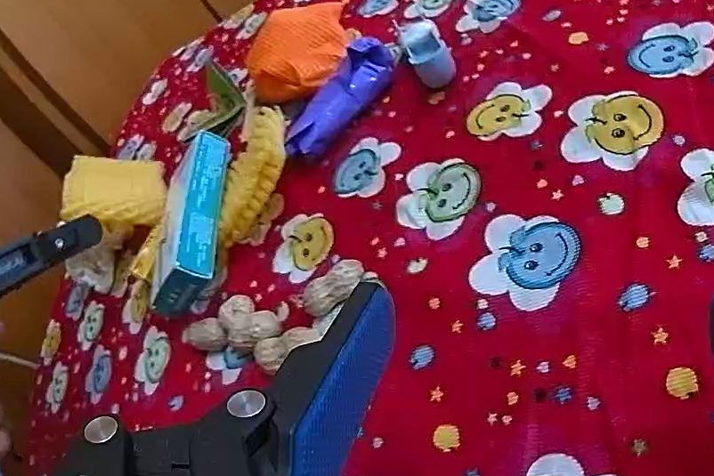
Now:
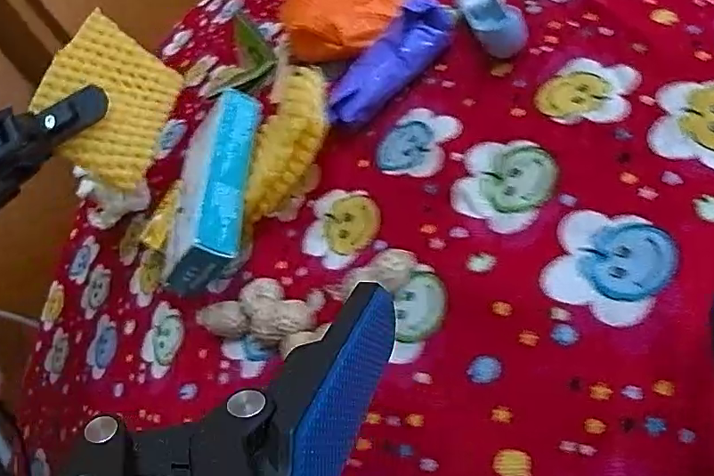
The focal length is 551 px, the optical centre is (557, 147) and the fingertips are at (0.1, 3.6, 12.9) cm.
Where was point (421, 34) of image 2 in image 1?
[367, 71]
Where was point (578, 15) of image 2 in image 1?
[504, 43]
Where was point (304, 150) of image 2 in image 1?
[267, 180]
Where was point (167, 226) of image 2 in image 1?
[153, 257]
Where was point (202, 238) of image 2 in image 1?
[182, 262]
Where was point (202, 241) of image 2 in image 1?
[182, 264]
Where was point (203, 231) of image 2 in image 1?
[182, 256]
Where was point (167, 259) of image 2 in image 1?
[153, 286]
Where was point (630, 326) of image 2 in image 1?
[541, 310]
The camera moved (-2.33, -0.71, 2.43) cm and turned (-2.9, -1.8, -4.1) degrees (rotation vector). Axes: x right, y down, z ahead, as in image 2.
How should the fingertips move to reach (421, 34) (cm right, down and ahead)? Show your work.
Match in image 1: (367, 71)
Lens distortion: too large to triangulate
Depth ~ 24.2 cm
Right of the camera ~ -6.2 cm
Down from the camera ~ -5.1 cm
Offset = (right, down, depth) - fingertips = (-6.2, -5.1, 24.2) - (0.1, 3.6, 12.9) = (-6.3, -8.7, 11.3) cm
Between the fingers? no
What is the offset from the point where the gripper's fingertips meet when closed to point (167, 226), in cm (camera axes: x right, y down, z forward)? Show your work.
Match in image 1: (153, 257)
Lens distortion: too large to triangulate
Depth ~ 22.7 cm
Right of the camera ~ -19.9 cm
Down from the camera ~ 4.0 cm
Offset = (right, down, depth) - fingertips = (-19.9, 4.0, 22.7) - (0.1, 3.6, 12.9) = (-20.0, 0.4, 9.8) cm
Between the fingers? no
